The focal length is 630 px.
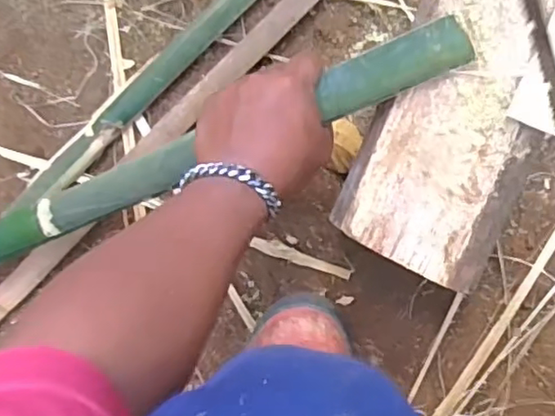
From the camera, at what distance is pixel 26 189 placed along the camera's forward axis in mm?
650

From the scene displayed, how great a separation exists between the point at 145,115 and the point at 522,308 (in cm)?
40.7

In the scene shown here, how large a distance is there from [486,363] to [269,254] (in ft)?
0.758

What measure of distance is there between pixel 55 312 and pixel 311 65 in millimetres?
263

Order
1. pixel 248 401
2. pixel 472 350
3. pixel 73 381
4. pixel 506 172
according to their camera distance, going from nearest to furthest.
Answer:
pixel 248 401 → pixel 73 381 → pixel 506 172 → pixel 472 350

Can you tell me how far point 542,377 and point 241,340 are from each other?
0.961ft

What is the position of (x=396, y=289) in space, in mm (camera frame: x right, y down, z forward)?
(117, 79, 599)

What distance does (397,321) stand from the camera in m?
0.600

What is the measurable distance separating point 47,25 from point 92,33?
0.056 m

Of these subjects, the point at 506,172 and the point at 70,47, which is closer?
the point at 506,172

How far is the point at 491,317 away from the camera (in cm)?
57.7

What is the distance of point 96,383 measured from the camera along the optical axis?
0.268 metres

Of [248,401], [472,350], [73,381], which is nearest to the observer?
[248,401]

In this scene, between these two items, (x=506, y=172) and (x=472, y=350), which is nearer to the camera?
(x=506, y=172)

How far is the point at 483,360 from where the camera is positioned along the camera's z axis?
22.58 inches

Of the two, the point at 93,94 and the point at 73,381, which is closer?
the point at 73,381

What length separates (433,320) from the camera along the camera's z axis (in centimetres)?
59.1

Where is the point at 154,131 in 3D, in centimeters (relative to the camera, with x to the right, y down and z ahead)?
(-11.8, -7.4, 62.7)

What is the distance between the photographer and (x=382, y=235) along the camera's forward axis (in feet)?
1.524

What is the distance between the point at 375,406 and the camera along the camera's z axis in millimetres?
222

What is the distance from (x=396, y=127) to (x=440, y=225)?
0.079m

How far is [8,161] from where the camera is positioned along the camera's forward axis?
0.648 m

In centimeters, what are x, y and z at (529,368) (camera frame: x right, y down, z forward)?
(24.1, 15.3, 57.9)
